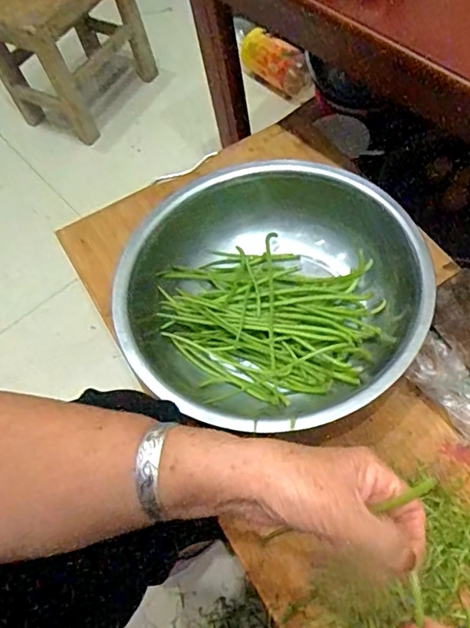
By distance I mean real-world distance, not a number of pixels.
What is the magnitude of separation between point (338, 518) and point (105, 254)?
0.549 metres

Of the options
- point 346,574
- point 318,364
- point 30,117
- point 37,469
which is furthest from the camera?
point 30,117

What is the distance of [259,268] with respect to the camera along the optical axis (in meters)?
0.664

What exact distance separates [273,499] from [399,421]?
0.313 meters

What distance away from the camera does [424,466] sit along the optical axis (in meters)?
0.531

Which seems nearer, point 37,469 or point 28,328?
point 37,469

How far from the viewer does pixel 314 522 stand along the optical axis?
28.0 cm

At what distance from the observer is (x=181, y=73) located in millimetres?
1324

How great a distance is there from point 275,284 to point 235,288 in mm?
48

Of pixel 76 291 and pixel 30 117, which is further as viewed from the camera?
pixel 30 117

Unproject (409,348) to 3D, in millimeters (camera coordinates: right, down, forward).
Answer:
(170, 34, 495)

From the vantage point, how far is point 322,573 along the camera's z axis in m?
0.490

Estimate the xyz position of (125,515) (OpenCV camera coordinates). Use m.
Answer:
(-0.064, 0.122, 0.327)

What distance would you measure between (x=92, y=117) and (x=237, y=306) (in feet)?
2.635

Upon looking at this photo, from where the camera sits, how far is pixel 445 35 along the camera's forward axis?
0.617m

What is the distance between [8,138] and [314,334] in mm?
1021

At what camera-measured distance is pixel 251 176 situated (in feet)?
2.131

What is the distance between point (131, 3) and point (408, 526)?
3.914ft

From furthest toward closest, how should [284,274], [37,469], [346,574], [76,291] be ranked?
[76,291]
[284,274]
[346,574]
[37,469]

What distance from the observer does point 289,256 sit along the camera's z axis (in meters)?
0.681

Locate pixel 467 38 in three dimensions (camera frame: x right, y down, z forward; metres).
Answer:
(0.284, -0.333, 0.624)

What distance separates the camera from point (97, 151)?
1.268 m

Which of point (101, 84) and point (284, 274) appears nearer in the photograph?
point (284, 274)
